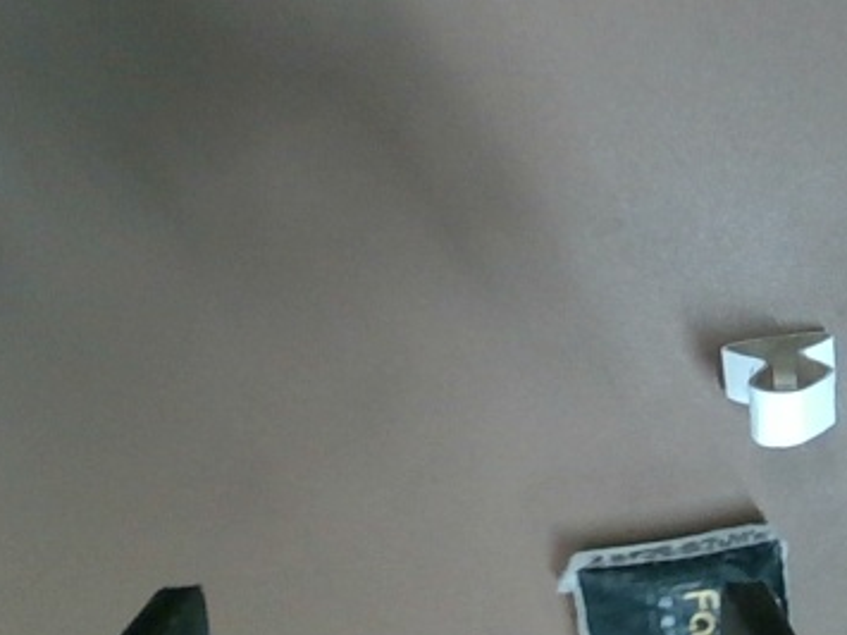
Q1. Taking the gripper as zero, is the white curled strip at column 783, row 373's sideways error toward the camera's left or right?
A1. Right

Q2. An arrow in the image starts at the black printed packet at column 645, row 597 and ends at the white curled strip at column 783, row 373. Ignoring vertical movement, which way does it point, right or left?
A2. Right

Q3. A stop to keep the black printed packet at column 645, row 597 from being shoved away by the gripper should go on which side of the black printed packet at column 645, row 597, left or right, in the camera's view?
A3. Right

